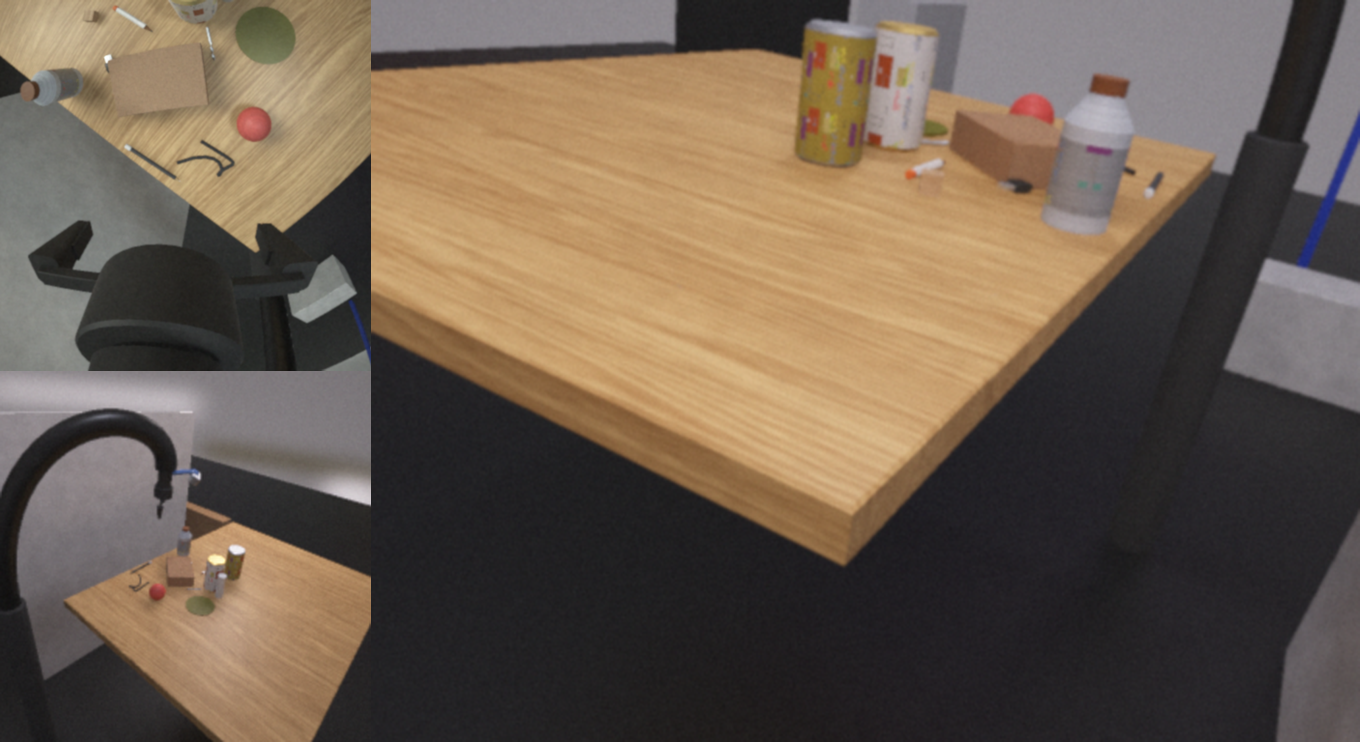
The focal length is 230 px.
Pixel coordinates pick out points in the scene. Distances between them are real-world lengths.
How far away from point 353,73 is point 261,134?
223 mm

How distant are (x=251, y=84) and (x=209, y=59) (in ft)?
0.264

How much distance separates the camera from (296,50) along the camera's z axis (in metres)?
0.311

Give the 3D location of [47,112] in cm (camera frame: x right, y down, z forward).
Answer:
(-64.0, -33.9, 92.4)

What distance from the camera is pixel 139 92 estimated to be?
33.5 cm

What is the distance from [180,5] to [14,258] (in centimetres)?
61.4

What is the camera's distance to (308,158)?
0.395 metres

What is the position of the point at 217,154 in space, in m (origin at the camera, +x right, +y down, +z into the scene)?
(0.058, -0.056, 0.414)

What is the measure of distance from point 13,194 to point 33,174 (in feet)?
0.397

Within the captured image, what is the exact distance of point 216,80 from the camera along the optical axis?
0.354m

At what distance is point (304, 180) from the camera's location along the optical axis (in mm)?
417

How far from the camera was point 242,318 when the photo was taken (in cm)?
187.8

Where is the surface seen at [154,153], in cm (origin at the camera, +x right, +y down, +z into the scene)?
(-5.8, -6.0, 42.7)

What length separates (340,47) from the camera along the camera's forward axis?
0.292m

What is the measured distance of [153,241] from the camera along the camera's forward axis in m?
0.851

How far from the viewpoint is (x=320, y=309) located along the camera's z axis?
1.328 metres
